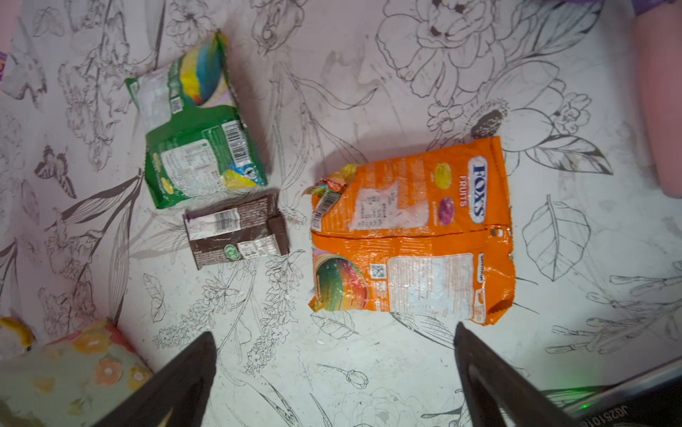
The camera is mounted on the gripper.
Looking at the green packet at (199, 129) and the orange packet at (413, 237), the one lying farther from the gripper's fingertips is the green packet.
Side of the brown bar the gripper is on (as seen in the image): right
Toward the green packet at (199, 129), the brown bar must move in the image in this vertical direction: up.
